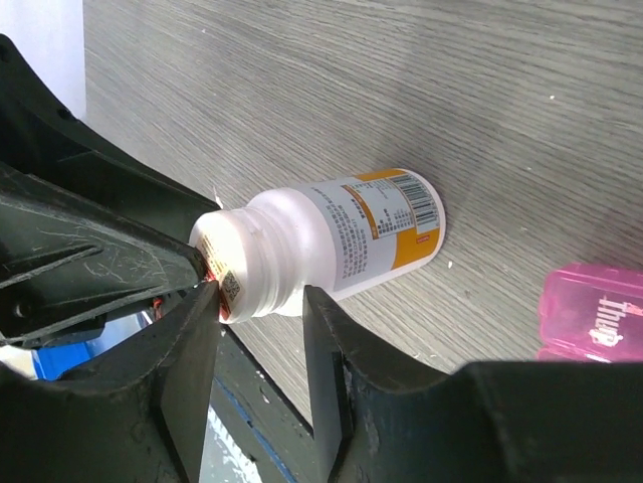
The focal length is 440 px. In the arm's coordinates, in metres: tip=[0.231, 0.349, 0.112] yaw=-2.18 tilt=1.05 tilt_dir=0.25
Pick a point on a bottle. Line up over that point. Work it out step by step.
Bottle: pixel (337, 235)
Going straight down, the gripper lands at: (257, 292)
Offset right in the picture ≈ 0.010 m
Offset up in the picture ≈ 0.018 m
Picture right, in the arm's axes = (cos(yaw), sin(yaw)) = (cos(-2.18), sin(-2.18)) = (-0.572, -0.820)
Picture up, in the arm's axes = (-sin(yaw), cos(yaw)) = (0.820, -0.572)
Move = offset right * picture right + offset up * picture up = 0.010 * (-0.572, -0.820) + 0.018 * (0.820, -0.572) = (0.009, -0.018) m
Target = tip + move = (0.231, 0.349) + (0.009, -0.018) = (0.240, 0.331) m
Length of the move = sqrt(0.009^2 + (-0.018)^2) = 0.02012 m
Already lined up (within 0.02 m)? 0.02012 >= 0.02, so no
